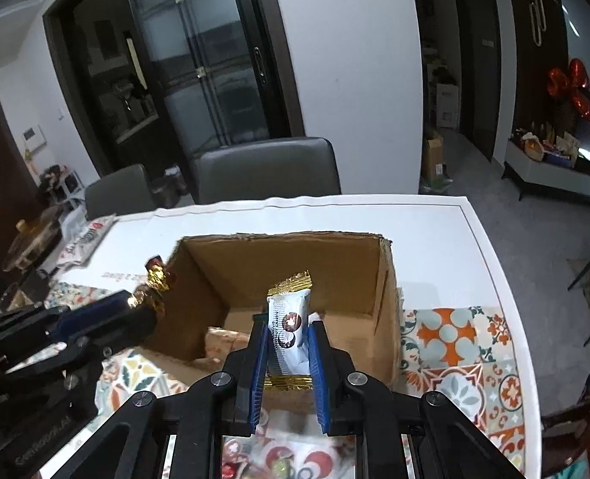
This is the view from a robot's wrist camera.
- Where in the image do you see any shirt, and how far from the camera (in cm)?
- I don't see any shirt in this image.
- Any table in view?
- yes
